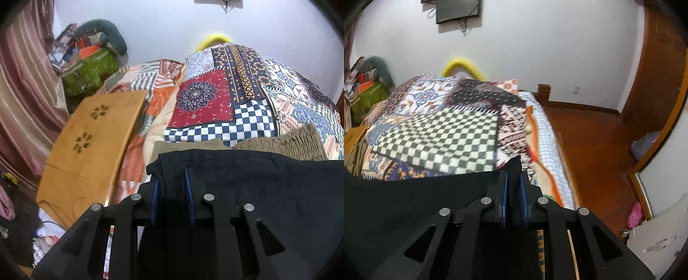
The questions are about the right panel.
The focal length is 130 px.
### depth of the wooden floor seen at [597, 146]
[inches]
43.2 in

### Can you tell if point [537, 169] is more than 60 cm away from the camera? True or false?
False

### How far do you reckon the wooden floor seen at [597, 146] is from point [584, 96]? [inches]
25.7 in

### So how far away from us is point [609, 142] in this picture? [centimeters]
114.4 cm

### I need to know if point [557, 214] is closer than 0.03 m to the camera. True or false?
False

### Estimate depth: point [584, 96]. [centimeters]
135.7 cm

